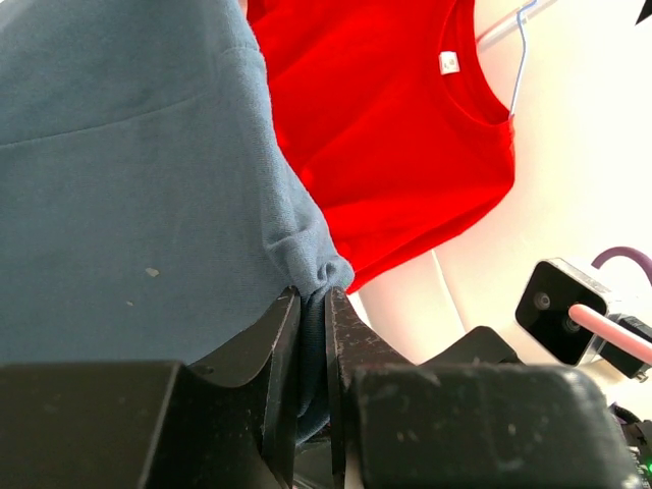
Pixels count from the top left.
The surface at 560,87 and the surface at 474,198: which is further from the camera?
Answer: the surface at 560,87
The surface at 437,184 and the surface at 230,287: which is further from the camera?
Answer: the surface at 437,184
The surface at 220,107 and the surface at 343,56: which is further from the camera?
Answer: the surface at 343,56
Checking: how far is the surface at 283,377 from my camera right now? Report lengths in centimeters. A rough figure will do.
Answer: 7cm
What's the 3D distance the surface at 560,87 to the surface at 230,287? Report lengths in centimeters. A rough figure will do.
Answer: 64cm
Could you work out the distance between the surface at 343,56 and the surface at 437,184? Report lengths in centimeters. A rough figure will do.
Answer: 23cm
